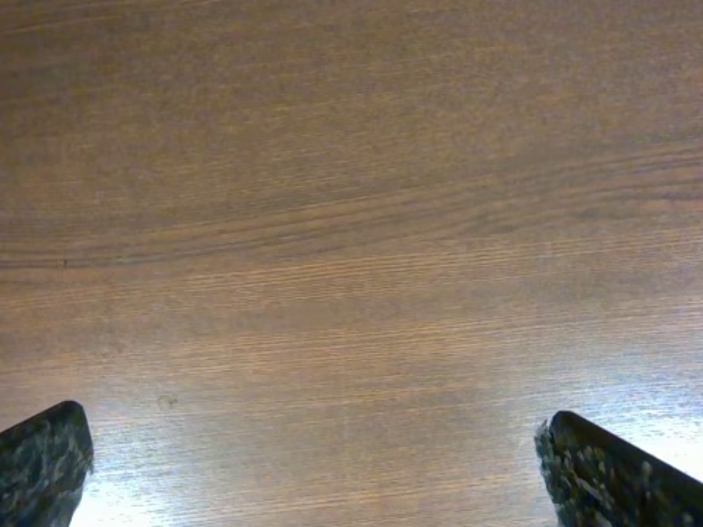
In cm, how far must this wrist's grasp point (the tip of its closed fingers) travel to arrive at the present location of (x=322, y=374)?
22.6

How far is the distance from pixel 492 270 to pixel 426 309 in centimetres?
5.0

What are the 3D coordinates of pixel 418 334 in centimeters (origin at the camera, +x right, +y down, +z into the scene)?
(4.3, 4.7, 31.6)

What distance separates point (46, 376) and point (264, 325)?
0.521 ft

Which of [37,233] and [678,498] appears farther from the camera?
[37,233]

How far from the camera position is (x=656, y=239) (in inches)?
12.28

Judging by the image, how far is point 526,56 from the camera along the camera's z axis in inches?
12.03

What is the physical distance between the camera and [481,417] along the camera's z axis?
0.32 metres

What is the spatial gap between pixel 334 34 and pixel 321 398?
0.24 m

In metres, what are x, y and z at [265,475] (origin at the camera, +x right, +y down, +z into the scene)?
(-0.059, 0.145, 0.322)

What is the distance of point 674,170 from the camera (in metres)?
0.31

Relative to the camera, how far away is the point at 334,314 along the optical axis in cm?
31.5

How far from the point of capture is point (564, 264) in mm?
313

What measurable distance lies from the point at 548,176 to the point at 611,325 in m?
0.10

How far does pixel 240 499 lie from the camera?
32.3cm

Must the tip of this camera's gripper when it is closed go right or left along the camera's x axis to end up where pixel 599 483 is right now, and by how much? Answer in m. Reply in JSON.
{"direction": "right", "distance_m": 0.048}

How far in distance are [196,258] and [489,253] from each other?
0.631ft

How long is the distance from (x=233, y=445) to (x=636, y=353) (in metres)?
0.27

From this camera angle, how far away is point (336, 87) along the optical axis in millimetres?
307

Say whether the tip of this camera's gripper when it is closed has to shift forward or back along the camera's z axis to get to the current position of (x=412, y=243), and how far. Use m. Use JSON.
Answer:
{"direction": "forward", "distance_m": 0.217}

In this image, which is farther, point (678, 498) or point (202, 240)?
point (202, 240)

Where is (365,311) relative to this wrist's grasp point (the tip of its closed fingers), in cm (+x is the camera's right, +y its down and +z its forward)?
(1.5, -0.3, 22.0)

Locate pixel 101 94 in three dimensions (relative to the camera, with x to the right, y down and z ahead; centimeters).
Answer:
(-16.6, -11.3, 30.7)

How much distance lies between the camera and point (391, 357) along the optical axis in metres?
0.32
